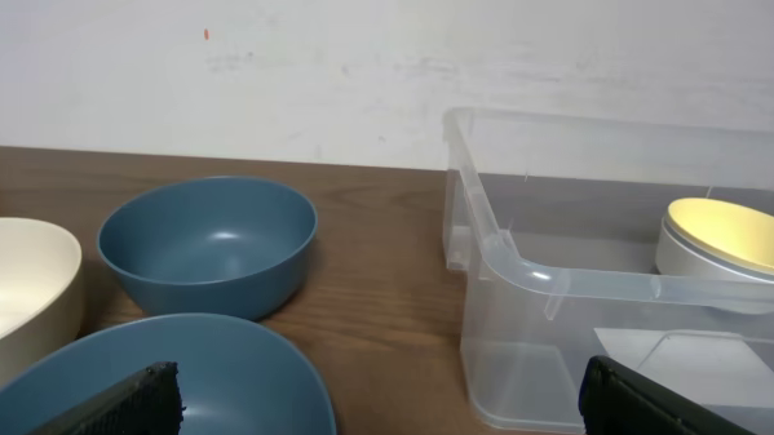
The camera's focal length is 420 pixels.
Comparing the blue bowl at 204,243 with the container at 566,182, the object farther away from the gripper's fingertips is the container.
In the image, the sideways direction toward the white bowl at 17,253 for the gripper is left.
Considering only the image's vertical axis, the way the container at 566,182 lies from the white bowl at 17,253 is up.
